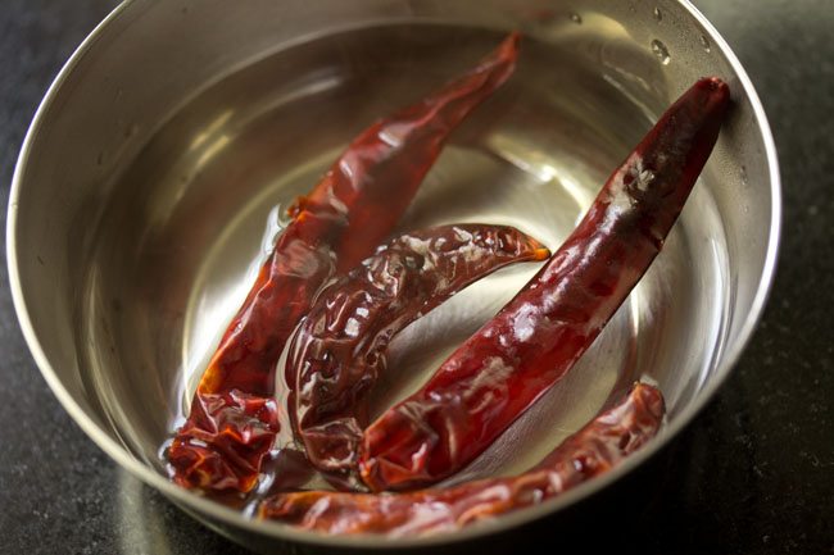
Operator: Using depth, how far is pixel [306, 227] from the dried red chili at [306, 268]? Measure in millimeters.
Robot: 7 millimeters
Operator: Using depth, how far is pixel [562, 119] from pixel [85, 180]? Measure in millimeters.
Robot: 79 millimeters
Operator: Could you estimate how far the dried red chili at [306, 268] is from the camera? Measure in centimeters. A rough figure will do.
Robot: 21 centimeters
